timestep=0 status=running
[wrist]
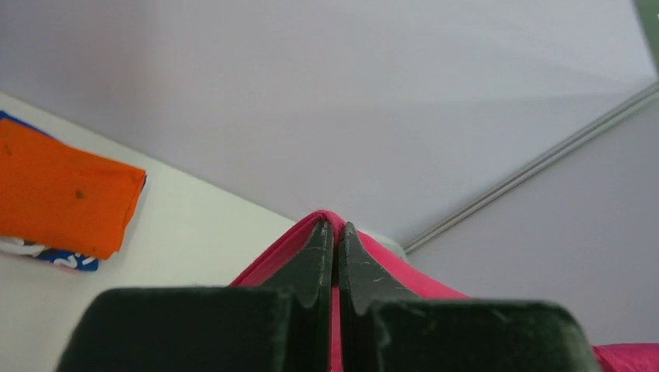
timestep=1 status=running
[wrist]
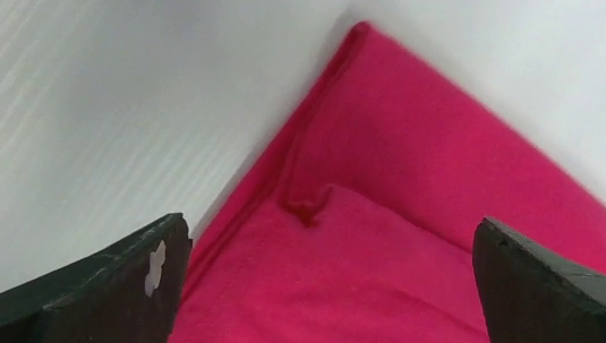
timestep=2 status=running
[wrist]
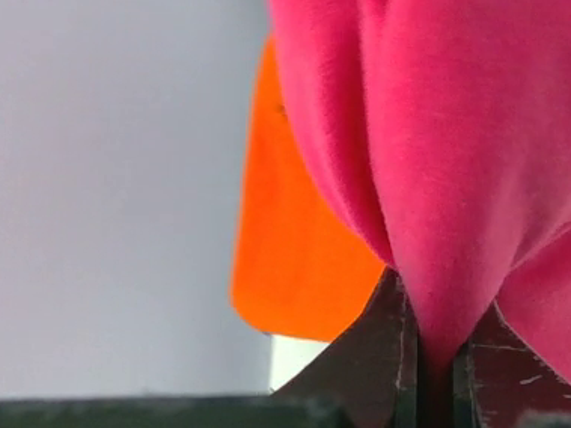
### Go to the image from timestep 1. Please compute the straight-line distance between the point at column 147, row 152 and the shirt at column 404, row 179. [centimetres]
~11.9 cm.

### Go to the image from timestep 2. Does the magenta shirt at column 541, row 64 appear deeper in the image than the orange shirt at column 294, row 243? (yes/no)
No.

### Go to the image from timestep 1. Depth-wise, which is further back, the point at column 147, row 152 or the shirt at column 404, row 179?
The shirt at column 404, row 179.

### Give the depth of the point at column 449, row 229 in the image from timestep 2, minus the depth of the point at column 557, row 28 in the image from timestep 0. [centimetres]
-59.3 cm.

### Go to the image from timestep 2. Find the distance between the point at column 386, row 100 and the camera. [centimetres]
~10.4 cm.

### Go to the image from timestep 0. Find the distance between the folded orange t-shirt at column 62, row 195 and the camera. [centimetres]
~53.4 cm.

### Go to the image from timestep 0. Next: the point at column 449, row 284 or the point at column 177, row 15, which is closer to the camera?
The point at column 177, row 15.

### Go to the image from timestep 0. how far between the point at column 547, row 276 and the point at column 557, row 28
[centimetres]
~59.7 cm.

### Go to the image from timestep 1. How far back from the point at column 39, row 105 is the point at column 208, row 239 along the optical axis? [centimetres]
~3.1 cm.

